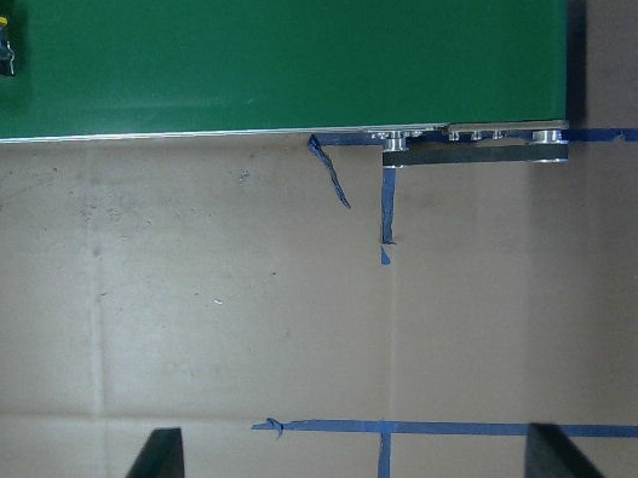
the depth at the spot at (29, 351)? 486mm
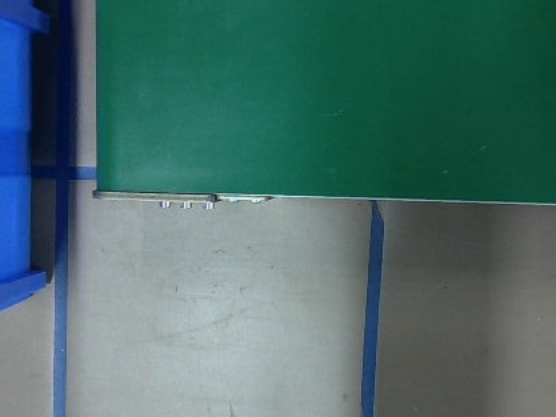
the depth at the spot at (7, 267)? 451mm
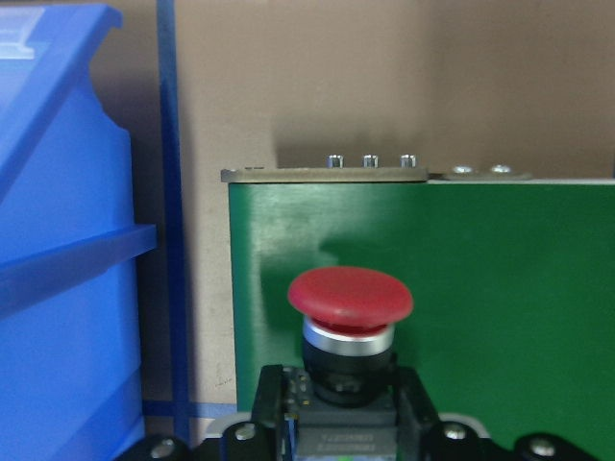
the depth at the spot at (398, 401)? 145mm
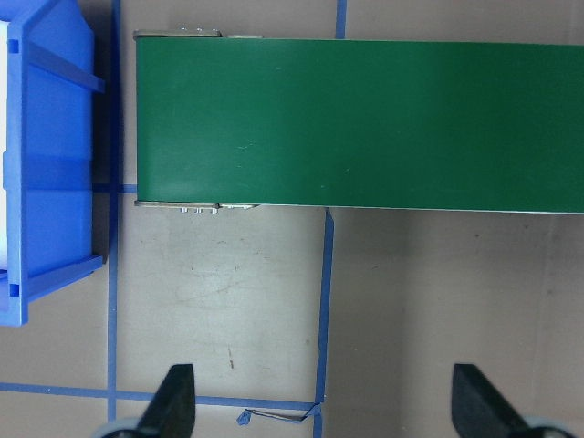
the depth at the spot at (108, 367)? 486mm
